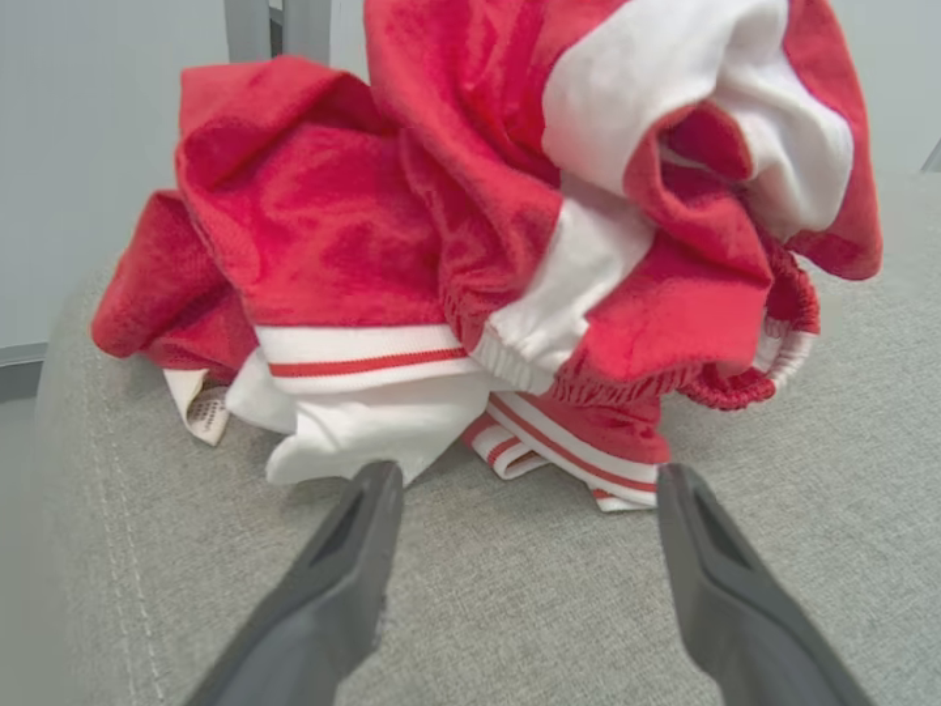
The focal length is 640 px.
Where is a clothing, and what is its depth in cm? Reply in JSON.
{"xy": [503, 233], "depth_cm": 14.3}
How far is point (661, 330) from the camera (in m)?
0.15
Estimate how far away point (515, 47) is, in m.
0.15
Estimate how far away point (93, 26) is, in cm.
44.5
